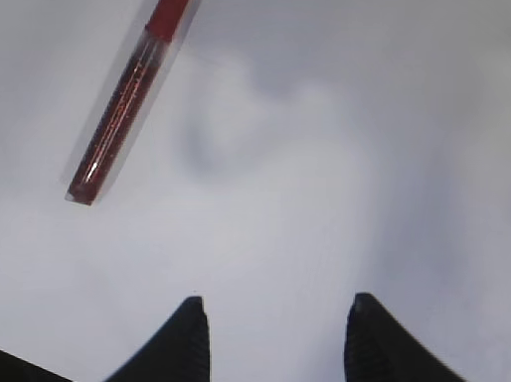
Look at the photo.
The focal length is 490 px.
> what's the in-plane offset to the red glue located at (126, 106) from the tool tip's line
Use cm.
7.2 cm to the left, then 1.7 cm up
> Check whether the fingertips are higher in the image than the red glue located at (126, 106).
no
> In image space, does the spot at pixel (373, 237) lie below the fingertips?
no
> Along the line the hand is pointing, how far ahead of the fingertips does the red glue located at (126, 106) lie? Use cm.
approximately 14.9 cm
